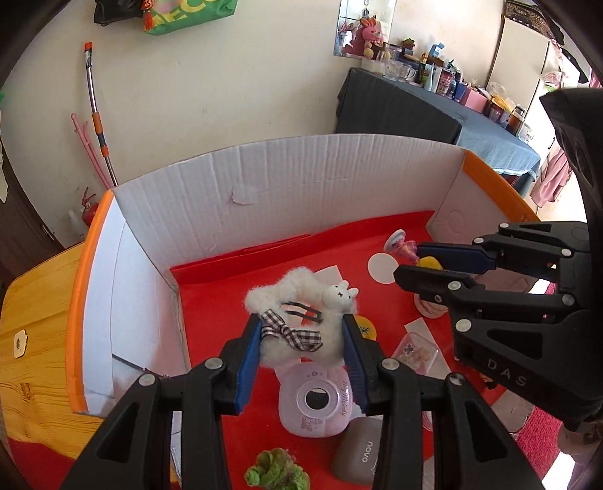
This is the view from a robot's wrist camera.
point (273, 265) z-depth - 7.8 inches
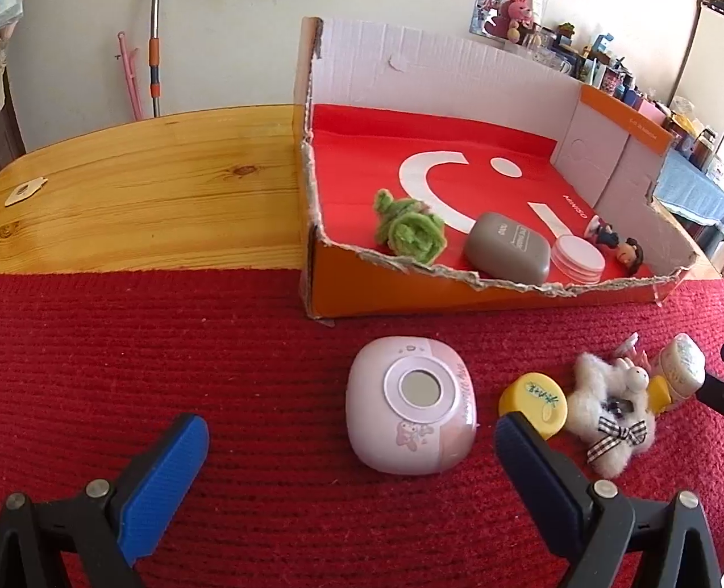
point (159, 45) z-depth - 31.2 inches
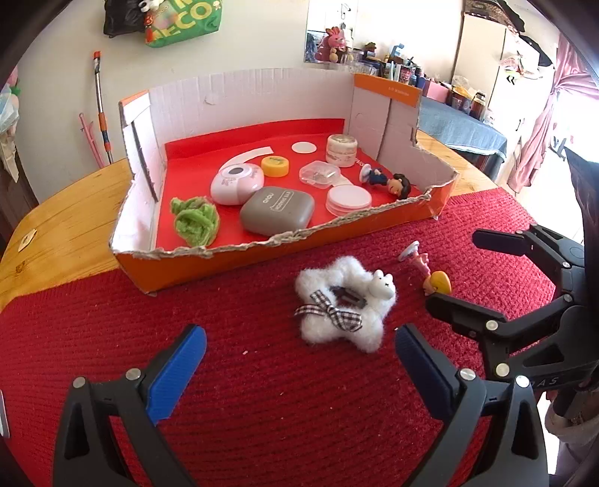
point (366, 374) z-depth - 4.5 inches
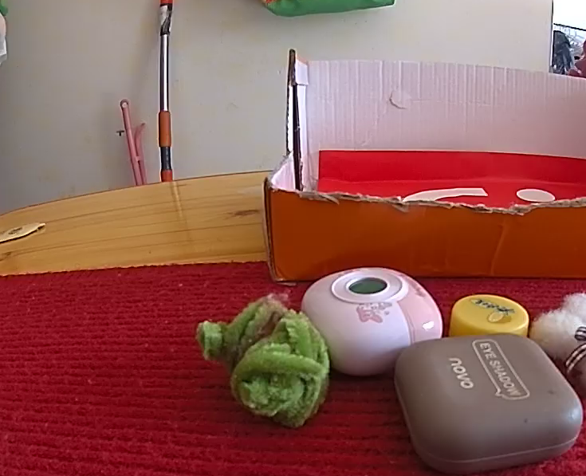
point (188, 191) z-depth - 19.1 inches
